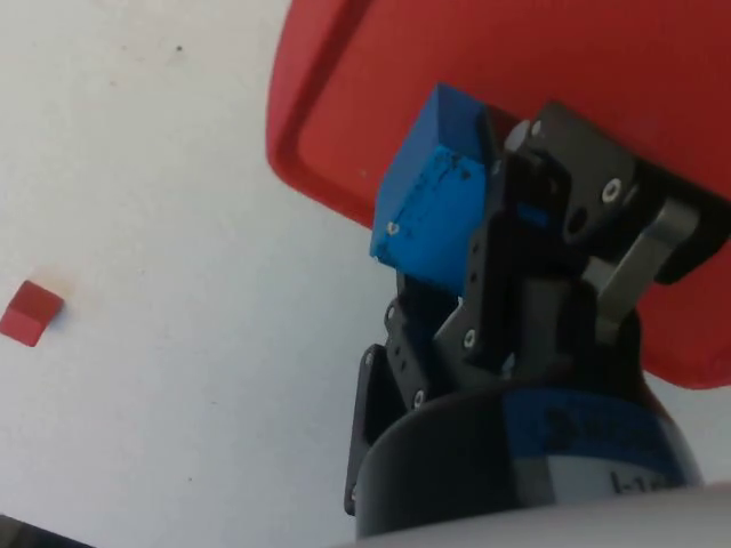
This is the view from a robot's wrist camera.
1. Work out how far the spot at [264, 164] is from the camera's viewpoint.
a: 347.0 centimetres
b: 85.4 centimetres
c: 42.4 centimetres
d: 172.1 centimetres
c
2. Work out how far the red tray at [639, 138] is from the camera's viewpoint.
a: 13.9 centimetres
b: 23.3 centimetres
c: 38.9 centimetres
c
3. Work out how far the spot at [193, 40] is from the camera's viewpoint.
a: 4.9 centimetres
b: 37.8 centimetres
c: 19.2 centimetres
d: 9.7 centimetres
b
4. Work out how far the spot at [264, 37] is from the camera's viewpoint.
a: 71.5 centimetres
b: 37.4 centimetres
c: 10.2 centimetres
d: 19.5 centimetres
b
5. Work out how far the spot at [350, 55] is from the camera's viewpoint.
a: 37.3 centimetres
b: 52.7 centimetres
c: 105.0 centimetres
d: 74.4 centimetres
a
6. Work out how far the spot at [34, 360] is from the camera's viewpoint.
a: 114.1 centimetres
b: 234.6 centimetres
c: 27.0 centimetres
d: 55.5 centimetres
d
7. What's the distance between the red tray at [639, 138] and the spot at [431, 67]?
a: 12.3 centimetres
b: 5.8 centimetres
a
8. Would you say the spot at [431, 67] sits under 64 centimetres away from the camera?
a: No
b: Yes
b
